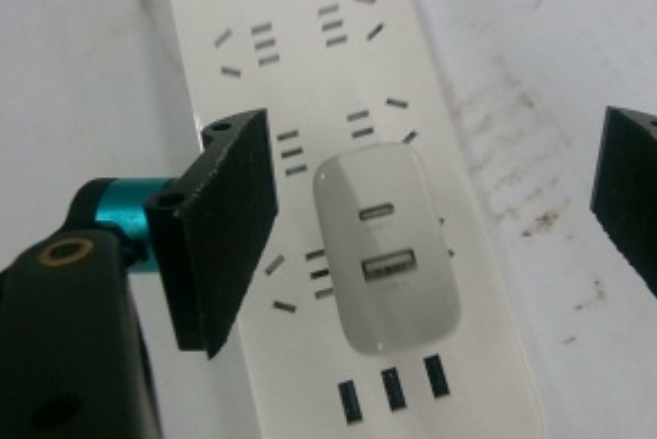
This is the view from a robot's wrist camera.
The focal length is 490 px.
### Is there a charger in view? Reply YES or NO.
YES

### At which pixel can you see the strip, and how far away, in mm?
291,23, 178 mm

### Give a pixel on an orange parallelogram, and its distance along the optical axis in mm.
not in frame

